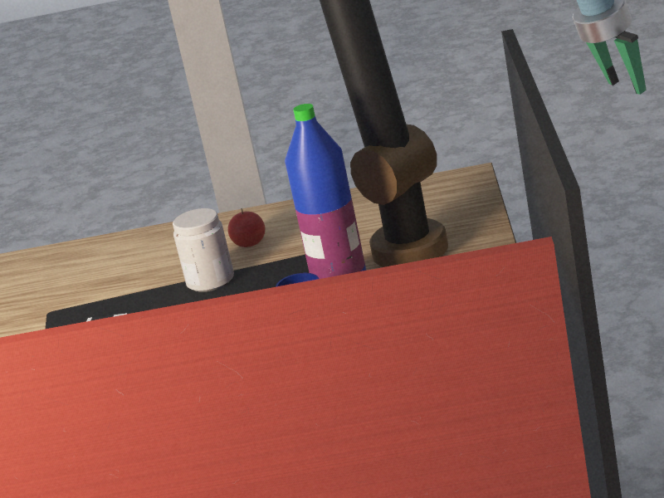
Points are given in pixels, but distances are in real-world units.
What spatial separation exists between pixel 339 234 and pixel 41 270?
2.112 ft

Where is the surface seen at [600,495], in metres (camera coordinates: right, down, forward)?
(0.414, 0.379, 2.476)

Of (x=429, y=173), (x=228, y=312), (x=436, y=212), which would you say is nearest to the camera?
(x=228, y=312)

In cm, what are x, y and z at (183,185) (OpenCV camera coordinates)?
(-45.4, -19.4, 489.8)

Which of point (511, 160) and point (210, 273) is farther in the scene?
point (511, 160)

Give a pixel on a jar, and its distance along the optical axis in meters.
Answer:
[202, 250], 2.572 meters

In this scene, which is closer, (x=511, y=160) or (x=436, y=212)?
(x=436, y=212)

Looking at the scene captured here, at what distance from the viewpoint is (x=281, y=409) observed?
2.038 m

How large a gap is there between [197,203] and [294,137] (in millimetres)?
2373

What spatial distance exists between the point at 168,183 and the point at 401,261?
2490 millimetres

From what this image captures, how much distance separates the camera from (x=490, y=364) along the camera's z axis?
201.8 centimetres

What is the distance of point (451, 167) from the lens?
4.631 metres

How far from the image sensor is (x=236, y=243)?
272.2 cm

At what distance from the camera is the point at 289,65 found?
5.737 m

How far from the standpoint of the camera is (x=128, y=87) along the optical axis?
5857 mm

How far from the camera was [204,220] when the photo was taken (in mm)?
2575

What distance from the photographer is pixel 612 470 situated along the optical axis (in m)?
2.327

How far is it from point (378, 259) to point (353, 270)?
0.347 ft
